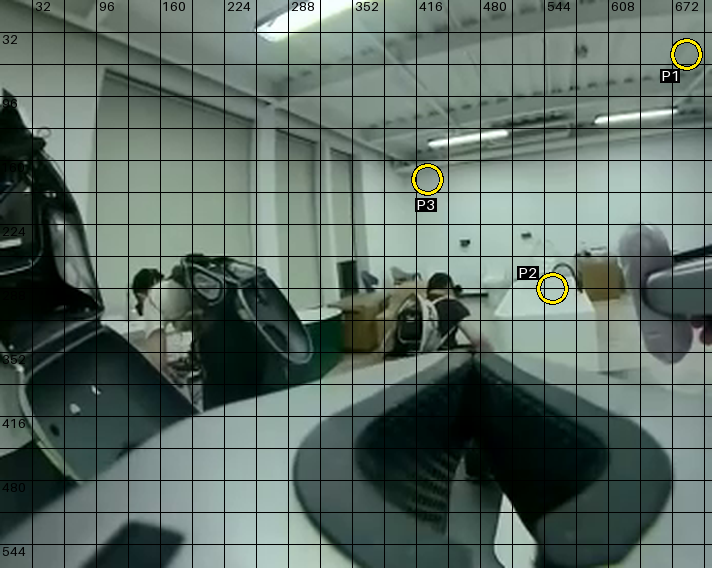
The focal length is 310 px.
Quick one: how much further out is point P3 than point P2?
~2.24 metres
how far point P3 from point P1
~4.19 metres
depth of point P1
~1.34 metres
